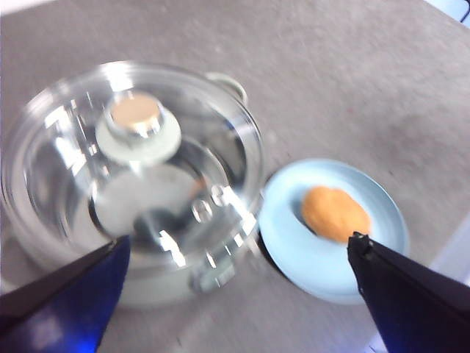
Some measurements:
1. tool tip to the light-blue plate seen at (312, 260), in tool frame
(Unit: m)
0.091 to the right, then 0.176 down, then 0.245 forward
